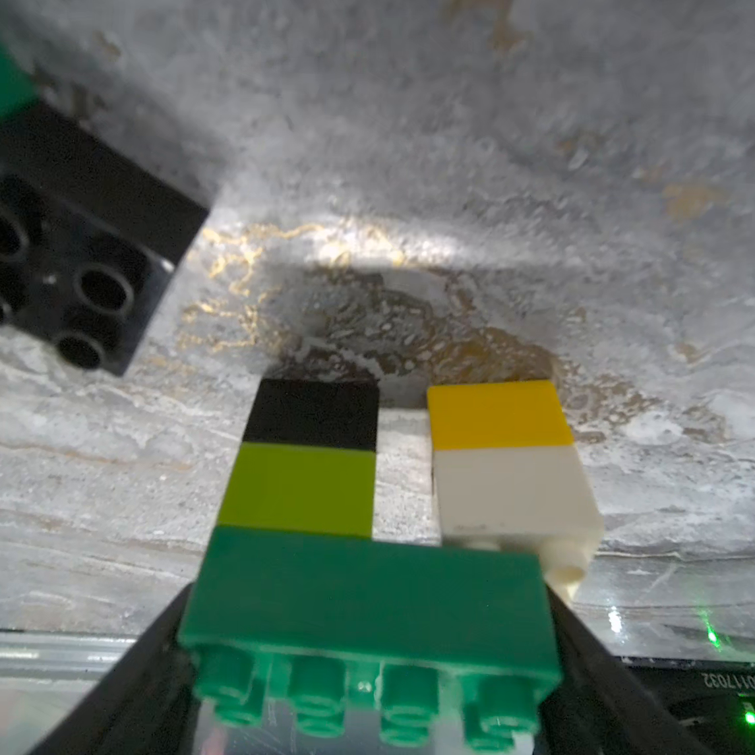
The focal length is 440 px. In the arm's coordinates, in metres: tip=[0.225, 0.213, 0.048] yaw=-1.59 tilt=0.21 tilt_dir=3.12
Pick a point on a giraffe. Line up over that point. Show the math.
Giraffe: pixel (356, 585)
Going straight down, the gripper lands at: (371, 606)
Error right in the image ~ -0.003 m
Error up in the image ~ 0.020 m
Image right, in the arm's axes = (cos(yaw), sin(yaw)) = (cos(-1.59), sin(-1.59)) = (-0.019, -1.000)
Image up, in the arm's axes = (-sin(yaw), cos(yaw)) = (1.000, -0.019)
Move = error right * image right + error up * image up = -0.003 * (-0.019, -1.000) + 0.020 * (1.000, -0.019) = (0.020, 0.003) m
New position = tip + move = (0.225, 0.213) + (0.020, 0.003) = (0.245, 0.216) m
Distance to move = sqrt(0.020**2 + 0.003**2) = 0.02022 m
Lined up before the move (within 0.02 m)? 0.02022 >= 0.02, so no
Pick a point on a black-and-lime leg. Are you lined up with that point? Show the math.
Black-and-lime leg: pixel (303, 459)
Going straight down, the gripper lands at: (371, 606)
Error right in the image ~ -0.015 m
Error up in the image ~ 0.022 m
Image right, in the arm's axes = (cos(yaw), sin(yaw)) = (cos(-1.59), sin(-1.59)) = (-0.019, -1.000)
Image up, in the arm's axes = (-sin(yaw), cos(yaw)) = (1.000, -0.019)
Move = error right * image right + error up * image up = -0.015 * (-0.019, -1.000) + 0.022 * (1.000, -0.019) = (0.022, 0.015) m
New position = tip + move = (0.225, 0.213) + (0.022, 0.015) = (0.247, 0.228) m
Distance to move = sqrt(0.022**2 + 0.015**2) = 0.027 m
Lined up (within 0.02 m)? 0.027 >= 0.02, so no
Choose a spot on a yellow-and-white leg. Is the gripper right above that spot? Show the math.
Yellow-and-white leg: pixel (508, 459)
Going straight down, the gripper lands at: (371, 606)
Error right in the image ~ 0.030 m
Error up in the image ~ 0.022 m
Image right, in the arm's axes = (cos(yaw), sin(yaw)) = (cos(-1.59), sin(-1.59)) = (-0.019, -1.000)
Image up, in the arm's axes = (-sin(yaw), cos(yaw)) = (1.000, -0.019)
Move = error right * image right + error up * image up = 0.030 * (-0.019, -1.000) + 0.022 * (1.000, -0.019) = (0.021, -0.030) m
New position = tip + move = (0.225, 0.213) + (0.021, -0.030) = (0.246, 0.183) m
Distance to move = sqrt(0.021**2 + (-0.030)**2) = 0.037 m
Lined up (within 0.02 m)? 0.037 >= 0.02, so no
